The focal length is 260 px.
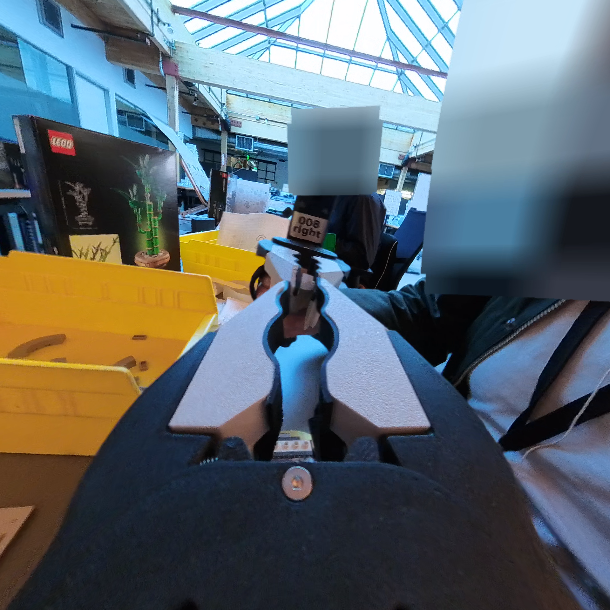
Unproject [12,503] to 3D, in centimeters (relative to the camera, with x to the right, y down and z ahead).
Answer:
(-19.8, 13.5, 17.4)

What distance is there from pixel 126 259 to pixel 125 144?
0.179 meters

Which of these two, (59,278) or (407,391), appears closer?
(407,391)

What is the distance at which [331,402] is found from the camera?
0.070 metres

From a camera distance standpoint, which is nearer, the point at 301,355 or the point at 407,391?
the point at 407,391

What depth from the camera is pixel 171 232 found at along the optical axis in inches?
19.75

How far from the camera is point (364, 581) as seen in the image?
3.9cm

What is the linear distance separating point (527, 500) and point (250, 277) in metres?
0.519

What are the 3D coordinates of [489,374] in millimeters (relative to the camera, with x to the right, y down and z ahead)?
(211, 80, 292)

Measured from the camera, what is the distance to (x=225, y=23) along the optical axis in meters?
4.434

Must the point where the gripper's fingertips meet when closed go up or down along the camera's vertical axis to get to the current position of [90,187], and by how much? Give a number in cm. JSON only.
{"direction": "up", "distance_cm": 15.6}

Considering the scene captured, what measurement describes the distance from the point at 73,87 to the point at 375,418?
278.47 inches

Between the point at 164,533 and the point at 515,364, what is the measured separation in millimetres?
334

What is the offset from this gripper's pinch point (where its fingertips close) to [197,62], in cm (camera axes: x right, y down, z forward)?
(-201.8, -452.5, 463.6)

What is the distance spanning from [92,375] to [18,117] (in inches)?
15.23

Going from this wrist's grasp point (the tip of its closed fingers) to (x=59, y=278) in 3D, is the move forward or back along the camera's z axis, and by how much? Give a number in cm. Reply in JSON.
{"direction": "forward", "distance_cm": 18.5}

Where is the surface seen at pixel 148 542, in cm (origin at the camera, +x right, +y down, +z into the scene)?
(-2.6, 4.0, 4.3)

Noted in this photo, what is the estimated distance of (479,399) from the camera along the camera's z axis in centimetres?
30.2

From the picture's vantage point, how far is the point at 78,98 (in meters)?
4.569

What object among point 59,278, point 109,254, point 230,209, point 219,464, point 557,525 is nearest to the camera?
point 219,464

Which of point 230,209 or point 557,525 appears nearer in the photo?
point 557,525

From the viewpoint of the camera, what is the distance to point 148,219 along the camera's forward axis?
45.6cm

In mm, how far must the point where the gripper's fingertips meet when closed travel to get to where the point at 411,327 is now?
315

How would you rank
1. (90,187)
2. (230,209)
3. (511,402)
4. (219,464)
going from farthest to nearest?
(230,209)
(90,187)
(511,402)
(219,464)

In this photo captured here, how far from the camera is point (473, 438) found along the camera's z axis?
0.061 meters

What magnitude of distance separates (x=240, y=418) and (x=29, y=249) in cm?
277.3

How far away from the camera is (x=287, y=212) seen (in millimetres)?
1151
